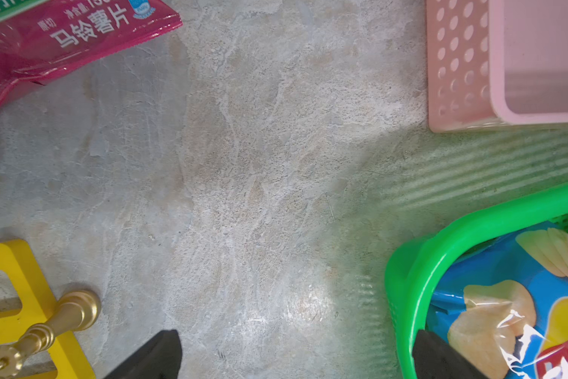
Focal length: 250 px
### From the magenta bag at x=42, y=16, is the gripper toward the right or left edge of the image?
right

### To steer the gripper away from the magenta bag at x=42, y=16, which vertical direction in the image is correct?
down

